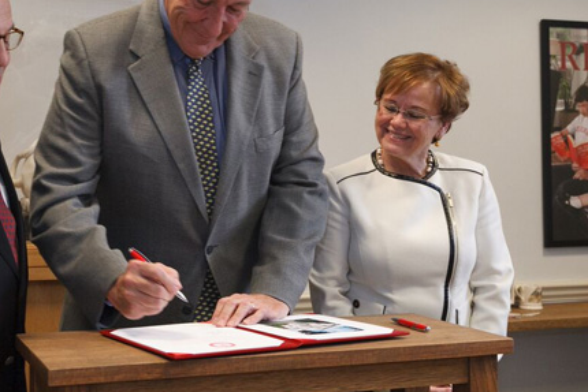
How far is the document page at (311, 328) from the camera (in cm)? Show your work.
Opposite edges: (247, 330), (398, 330)
True size across the line of sight: about 26.5 cm
Apparent size = 398 - 247 = 151 px
Focal length: about 960 px
Distance = focal length * true size / apparent size = 960 * 26.5 / 151 = 168.5 cm
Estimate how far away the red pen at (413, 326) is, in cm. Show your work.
Opposite edges: (391, 319), (430, 329)
True size across the line of sight: about 7.3 cm
Apparent size = sqrt((430 - 391)^2 + (329 - 319)^2) = 40 px
Distance = focal length * true size / apparent size = 960 * 7.3 / 40 = 175.2 cm
